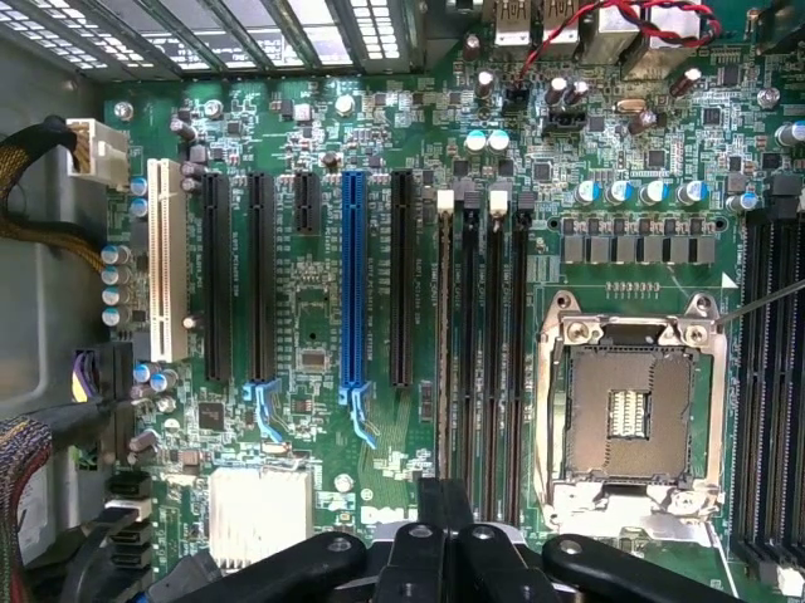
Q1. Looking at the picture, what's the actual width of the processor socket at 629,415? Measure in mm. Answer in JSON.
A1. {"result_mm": 78}

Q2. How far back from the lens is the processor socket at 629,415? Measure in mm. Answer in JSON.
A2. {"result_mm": 209}

